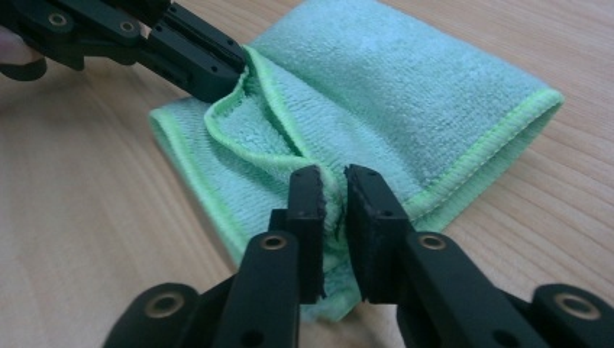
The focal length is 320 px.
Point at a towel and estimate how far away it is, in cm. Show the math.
Location: (365, 90)
Edges: (221, 237), (451, 36)
Span in the image = √((451 − 221)² + (237 − 36)²) = 305 px
Physical span ≈ 11.3 cm
Distance from the camera = focal length × physical span ÷ span in the image = 320 × 11.3 ÷ 305 = 11.9 cm
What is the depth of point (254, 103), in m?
0.139
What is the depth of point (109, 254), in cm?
12.8
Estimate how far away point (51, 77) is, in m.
0.217
